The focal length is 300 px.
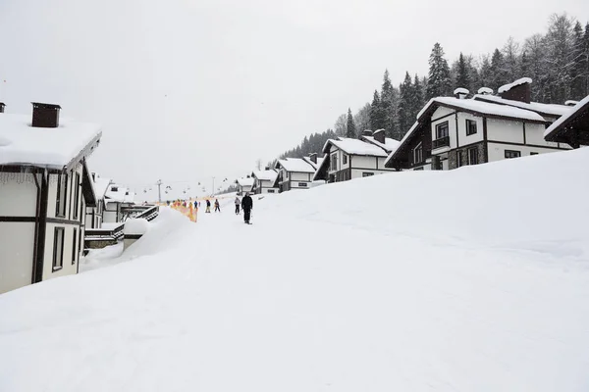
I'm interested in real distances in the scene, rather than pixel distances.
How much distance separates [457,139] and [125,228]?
981 inches

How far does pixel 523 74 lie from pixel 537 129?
3651 cm

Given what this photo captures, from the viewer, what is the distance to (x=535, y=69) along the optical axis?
49.4 meters

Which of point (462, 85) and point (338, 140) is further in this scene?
point (462, 85)

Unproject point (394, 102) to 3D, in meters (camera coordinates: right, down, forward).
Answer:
(22.27, -20.95, 67.94)

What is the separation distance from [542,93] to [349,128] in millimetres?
32862

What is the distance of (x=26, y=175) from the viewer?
1076 centimetres

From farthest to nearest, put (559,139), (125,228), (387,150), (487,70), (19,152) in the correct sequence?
(487,70) > (387,150) > (125,228) > (559,139) > (19,152)

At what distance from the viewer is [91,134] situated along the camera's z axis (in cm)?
1307

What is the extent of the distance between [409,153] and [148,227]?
23162 millimetres

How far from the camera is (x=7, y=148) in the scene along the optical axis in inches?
400

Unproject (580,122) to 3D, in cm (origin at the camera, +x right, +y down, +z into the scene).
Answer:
(1357, -352, 1442)

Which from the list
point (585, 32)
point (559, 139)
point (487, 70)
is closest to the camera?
point (559, 139)

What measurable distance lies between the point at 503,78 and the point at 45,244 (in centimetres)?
6321

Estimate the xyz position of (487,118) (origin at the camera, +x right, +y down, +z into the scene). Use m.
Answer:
(13.37, -5.41, 21.08)

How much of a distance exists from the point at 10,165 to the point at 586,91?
61.1 meters

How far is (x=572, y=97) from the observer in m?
44.2

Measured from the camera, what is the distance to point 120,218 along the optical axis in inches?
1839

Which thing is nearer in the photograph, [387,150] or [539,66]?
[387,150]

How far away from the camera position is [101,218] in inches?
1426

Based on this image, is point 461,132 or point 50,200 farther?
point 461,132

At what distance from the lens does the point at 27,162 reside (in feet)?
32.8

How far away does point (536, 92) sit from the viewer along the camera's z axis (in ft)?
158
